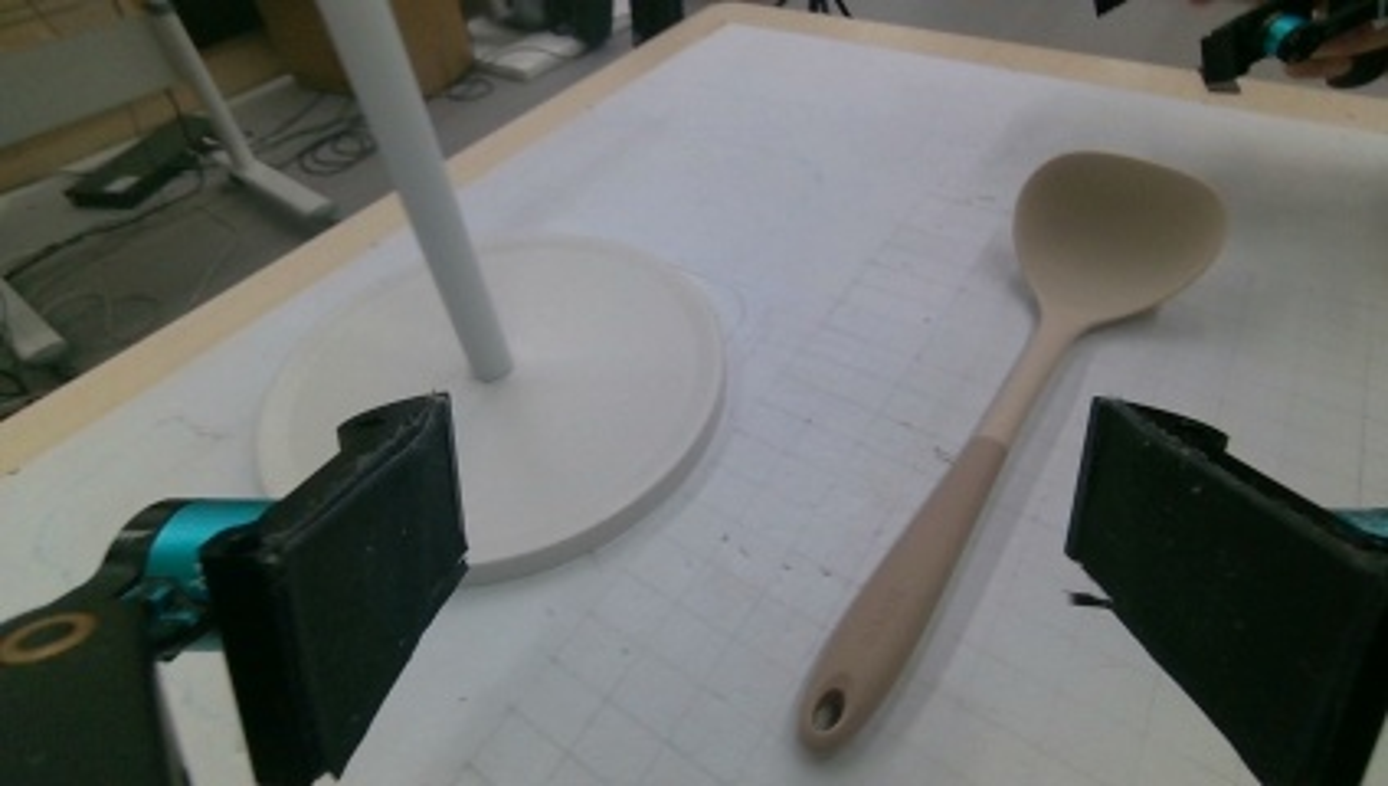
If a robot misplaced the handle at x=869, y=646 onto the spoon at x=1121, y=221's location, which direction in the image fixes it, right or left? left
If the spoon at x=1121, y=221 were moved to exactly where the handle at x=869, y=646 is, would it look bigger in the photo? yes
To touch the spoon at x=1121, y=221, would the camera have to travel farther than the handle at x=869, y=646 is from it? yes
Looking from the camera, where would a wedge on the spoon at x=1121, y=221 stop it from drifting sideways into the handle at x=869, y=646, right or left? left
